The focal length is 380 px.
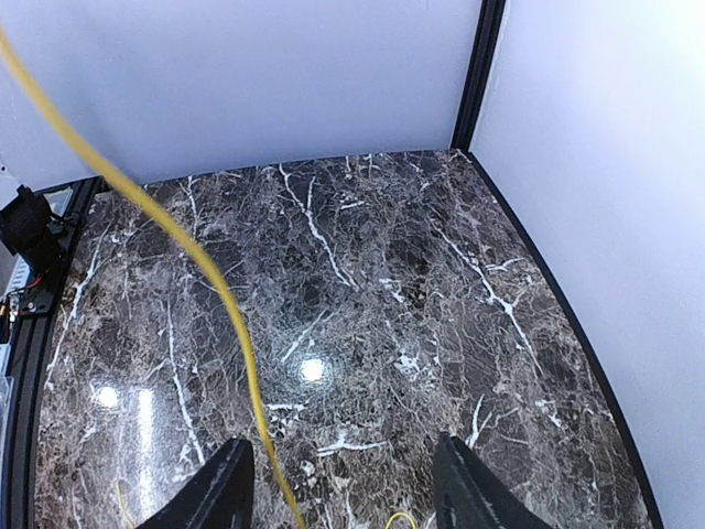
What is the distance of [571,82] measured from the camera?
1.343 ft

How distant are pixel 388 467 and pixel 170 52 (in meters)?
0.638

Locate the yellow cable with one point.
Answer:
[209,276]

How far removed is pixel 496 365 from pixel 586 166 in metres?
0.288

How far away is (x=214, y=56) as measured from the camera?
1.677ft

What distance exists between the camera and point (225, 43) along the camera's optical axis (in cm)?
49.9

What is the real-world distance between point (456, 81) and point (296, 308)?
0.516 meters

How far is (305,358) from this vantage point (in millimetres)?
415

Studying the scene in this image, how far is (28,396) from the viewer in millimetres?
347

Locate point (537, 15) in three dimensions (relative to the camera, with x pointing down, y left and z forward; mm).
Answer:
(-374, -293, 430)

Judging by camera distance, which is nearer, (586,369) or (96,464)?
(96,464)

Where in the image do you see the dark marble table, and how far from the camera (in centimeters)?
(364, 276), 49.1 centimeters

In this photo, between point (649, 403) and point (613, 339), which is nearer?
point (649, 403)

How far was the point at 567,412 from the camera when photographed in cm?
37.2

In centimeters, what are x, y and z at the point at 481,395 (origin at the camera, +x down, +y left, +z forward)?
(14.6, -15.8, 39.0)

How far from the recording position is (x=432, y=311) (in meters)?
0.459

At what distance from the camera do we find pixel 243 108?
598 mm

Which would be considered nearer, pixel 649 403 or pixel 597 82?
pixel 649 403

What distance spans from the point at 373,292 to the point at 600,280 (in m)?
0.310
